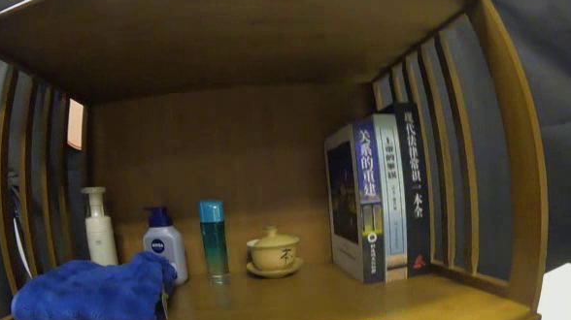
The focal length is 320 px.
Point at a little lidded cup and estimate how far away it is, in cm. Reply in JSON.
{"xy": [274, 250], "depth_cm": 47.5}
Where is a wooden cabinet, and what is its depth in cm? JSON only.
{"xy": [239, 136], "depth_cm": 55.1}
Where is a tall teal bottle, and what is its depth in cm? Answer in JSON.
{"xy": [213, 238], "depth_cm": 47.6}
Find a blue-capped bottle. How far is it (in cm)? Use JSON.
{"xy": [165, 240], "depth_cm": 46.2}
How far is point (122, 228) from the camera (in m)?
0.525
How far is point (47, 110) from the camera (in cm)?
34.7
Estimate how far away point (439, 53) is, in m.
0.325
